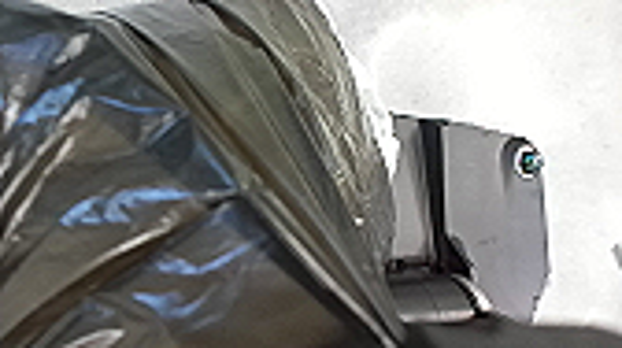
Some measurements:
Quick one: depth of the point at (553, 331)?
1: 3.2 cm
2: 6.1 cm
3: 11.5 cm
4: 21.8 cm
3
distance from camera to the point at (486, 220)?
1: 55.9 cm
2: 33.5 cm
1
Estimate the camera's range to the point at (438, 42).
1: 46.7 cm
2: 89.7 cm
2
